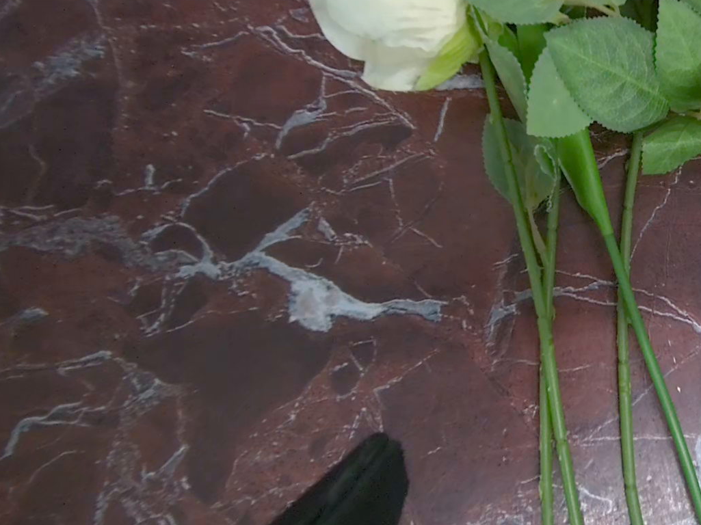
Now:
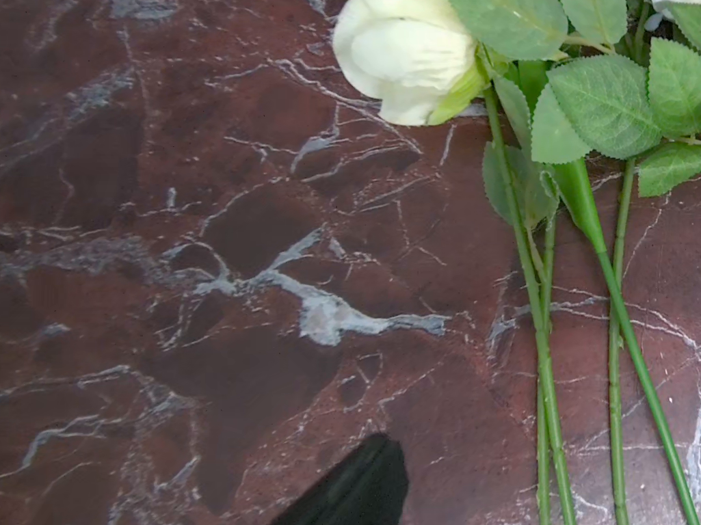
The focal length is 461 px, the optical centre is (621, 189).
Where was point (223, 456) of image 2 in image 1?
[213, 446]
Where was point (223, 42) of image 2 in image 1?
[199, 8]
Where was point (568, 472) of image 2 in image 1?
[572, 464]
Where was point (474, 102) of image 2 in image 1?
[468, 70]
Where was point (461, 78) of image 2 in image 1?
[451, 40]
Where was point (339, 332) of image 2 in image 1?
[330, 317]
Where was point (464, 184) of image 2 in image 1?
[460, 162]
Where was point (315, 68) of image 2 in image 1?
[299, 35]
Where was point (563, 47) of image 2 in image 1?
[563, 8]
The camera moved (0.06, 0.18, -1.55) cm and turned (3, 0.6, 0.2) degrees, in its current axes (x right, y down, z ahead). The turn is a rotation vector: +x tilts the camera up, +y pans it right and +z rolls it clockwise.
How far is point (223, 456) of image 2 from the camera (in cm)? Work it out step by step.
Same point in image 1: (213, 446)
Lens distortion: small, but non-square pixels can throw off triangulation
Estimated depth ≈ 20.0 cm
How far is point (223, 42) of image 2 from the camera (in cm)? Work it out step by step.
Same point in image 1: (199, 8)
Lens distortion: small, but non-square pixels can throw off triangulation
Estimated depth ≈ 23.9 cm
